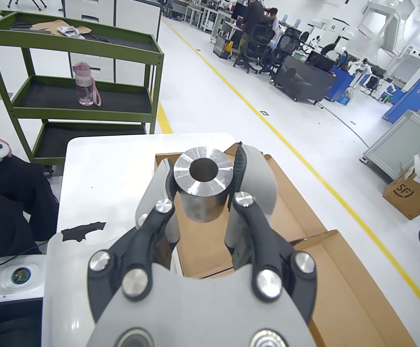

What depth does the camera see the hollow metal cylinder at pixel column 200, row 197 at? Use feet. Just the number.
0.3
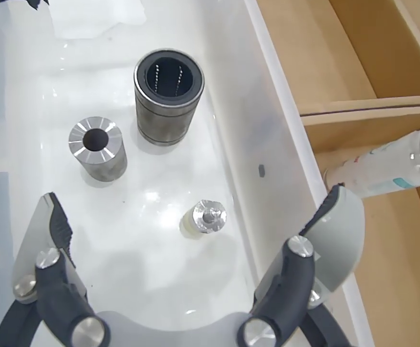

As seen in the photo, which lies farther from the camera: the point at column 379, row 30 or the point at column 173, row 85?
point at column 379, row 30
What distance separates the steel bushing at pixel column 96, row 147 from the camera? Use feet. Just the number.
0.6
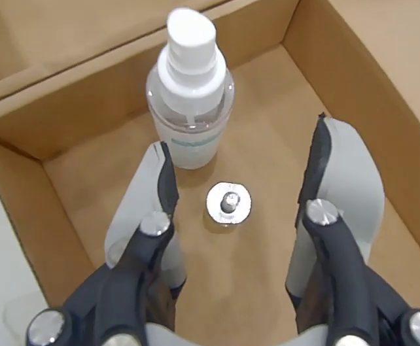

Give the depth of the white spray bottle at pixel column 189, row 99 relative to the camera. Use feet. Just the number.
0.4
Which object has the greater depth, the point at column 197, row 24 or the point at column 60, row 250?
point at column 60, row 250
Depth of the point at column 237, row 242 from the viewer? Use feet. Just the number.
0.7
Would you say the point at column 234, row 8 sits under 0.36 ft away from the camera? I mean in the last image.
no
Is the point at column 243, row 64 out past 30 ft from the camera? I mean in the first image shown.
no
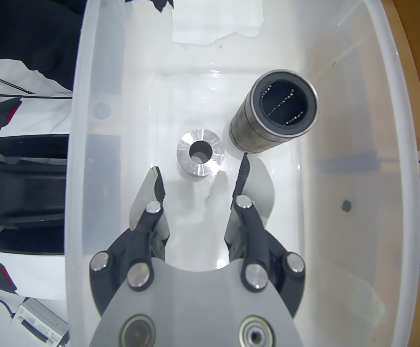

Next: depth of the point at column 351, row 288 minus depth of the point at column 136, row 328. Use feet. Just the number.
0.2
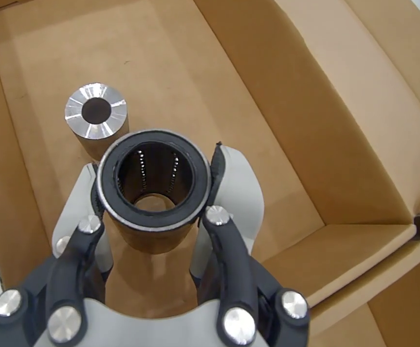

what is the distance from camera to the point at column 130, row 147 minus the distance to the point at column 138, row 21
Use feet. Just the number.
-0.3
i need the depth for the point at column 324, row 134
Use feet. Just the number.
0.6
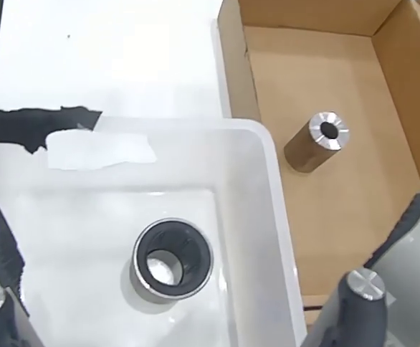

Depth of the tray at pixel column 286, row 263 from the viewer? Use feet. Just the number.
0.7
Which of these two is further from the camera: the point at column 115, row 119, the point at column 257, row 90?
point at column 257, row 90
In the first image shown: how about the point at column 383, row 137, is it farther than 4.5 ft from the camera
yes
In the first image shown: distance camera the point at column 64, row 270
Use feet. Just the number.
1.1
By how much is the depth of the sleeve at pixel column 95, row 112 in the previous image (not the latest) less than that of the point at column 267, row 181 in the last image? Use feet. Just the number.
0.3
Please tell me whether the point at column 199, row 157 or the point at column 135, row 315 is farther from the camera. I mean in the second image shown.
point at column 199, row 157
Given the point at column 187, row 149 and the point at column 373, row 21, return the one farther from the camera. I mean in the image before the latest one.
point at column 373, row 21
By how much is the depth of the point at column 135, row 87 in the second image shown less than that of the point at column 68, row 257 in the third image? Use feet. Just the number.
0.1
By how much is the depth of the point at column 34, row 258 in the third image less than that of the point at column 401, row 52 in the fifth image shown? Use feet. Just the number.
0.4
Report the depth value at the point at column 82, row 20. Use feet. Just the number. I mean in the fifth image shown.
0.6
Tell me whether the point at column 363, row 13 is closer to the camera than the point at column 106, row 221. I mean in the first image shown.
no
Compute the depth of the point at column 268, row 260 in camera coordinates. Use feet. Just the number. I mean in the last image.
0.7
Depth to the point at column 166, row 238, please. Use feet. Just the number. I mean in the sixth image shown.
0.8
